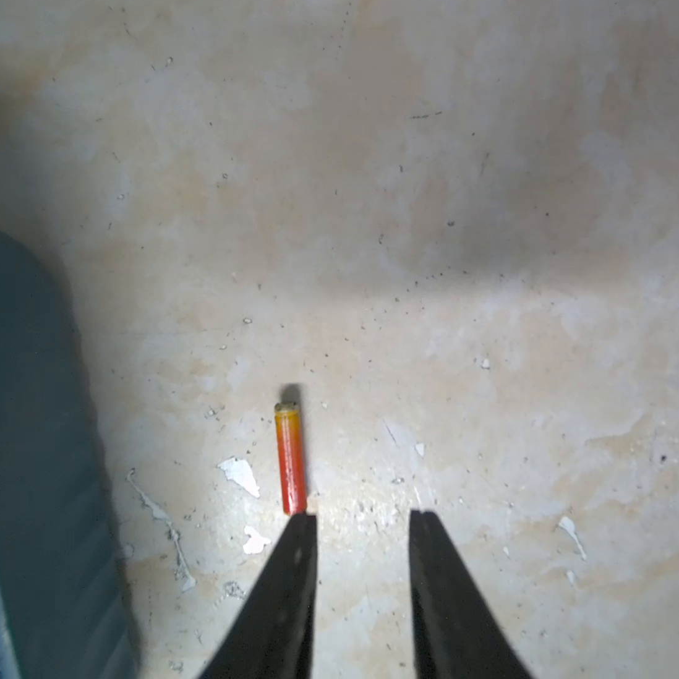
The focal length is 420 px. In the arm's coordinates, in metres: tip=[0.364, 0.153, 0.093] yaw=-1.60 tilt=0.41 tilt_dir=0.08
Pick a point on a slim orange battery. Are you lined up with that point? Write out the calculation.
Slim orange battery: pixel (289, 425)
Spot straight below the gripper: (353, 419)
Error right in the image ≈ -0.026 m
Error up in the image ≈ 0.000 m
Image right, in the arm's axes = (cos(yaw), sin(yaw)) = (cos(-1.60), sin(-1.60)) = (-0.029, -1.000)
Image up, in the arm's axes = (-sin(yaw), cos(yaw)) = (1.000, -0.029)
Move = error right × image right + error up × image up = -0.026 × (-0.029, -1.000) + 0.000 × (1.000, -0.029) = (0.001, 0.026) m
Goal = tip + move = (0.364, 0.153) + (0.001, 0.026) = (0.365, 0.179) m
Length of the move = √(0.001² + 0.026²) = 0.026 m
Lined up (within 0.02 m)? 0.026 ≥ 0.02, so no
